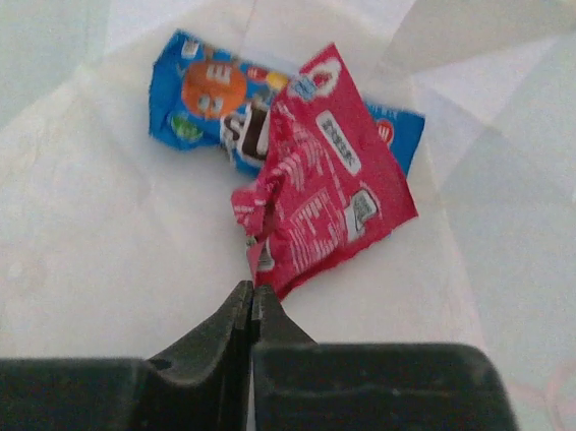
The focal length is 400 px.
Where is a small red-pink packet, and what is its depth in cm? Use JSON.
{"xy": [329, 193], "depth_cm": 17.1}
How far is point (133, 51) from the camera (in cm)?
21.8
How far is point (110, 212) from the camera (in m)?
0.163
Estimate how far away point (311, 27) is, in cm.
27.9
